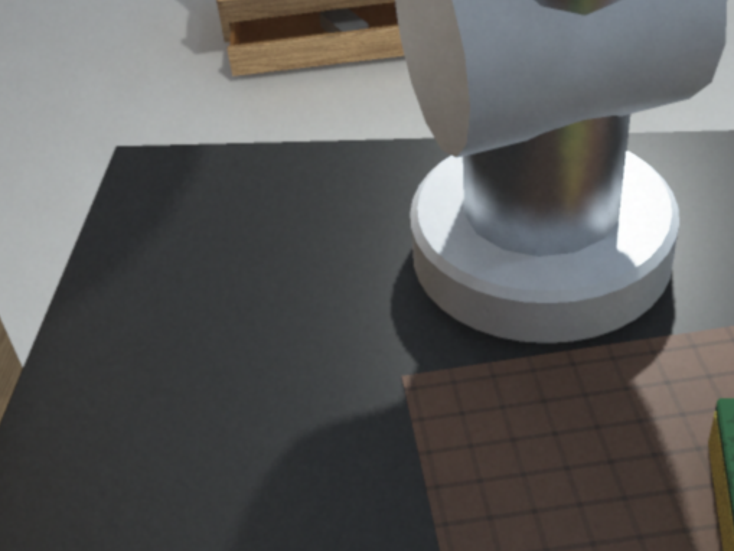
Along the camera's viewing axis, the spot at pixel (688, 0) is 42.5 centimeters out.
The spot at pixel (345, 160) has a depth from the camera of 63.7 centimeters.
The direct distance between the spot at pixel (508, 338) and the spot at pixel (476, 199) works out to 6.9 centimeters.
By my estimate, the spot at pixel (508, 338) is 51.8 centimeters from the camera.
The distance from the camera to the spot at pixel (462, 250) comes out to 52.0 centimeters.
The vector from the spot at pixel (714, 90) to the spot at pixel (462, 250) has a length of 150.2 centimeters.
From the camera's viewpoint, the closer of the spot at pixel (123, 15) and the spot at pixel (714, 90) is the spot at pixel (714, 90).
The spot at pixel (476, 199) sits 51.2 centimeters from the camera.
